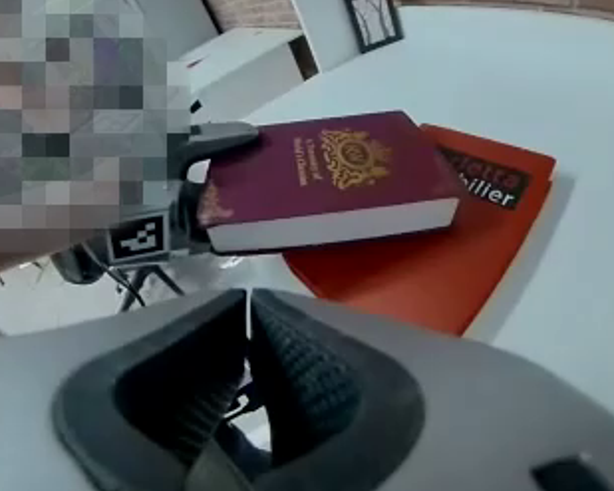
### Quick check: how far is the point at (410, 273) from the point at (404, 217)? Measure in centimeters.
4.9

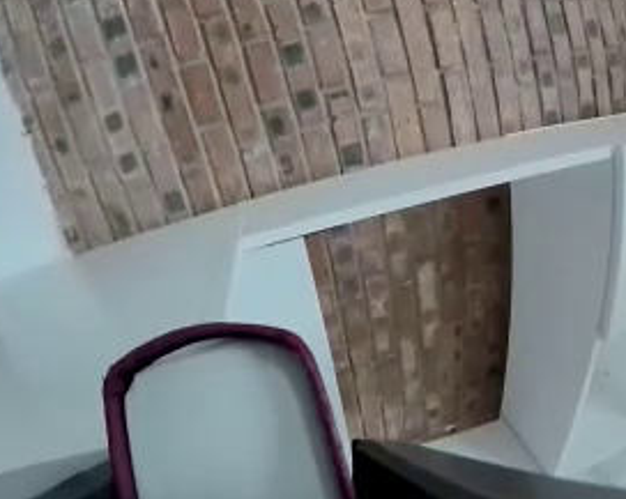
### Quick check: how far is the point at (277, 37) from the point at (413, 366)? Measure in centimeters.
78.3

